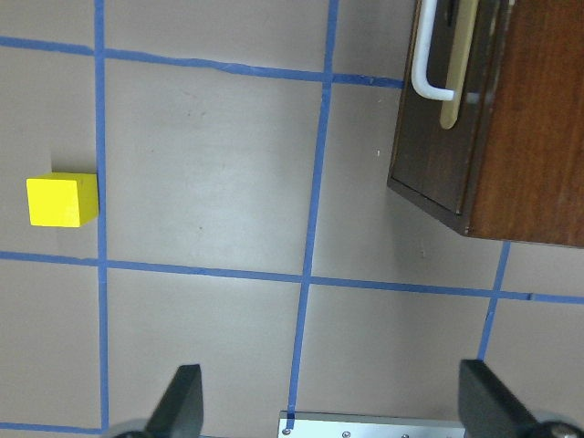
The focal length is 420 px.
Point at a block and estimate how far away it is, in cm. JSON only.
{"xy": [61, 198], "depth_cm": 43.9}
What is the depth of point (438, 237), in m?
0.515
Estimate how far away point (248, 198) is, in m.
0.492
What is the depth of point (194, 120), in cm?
46.7
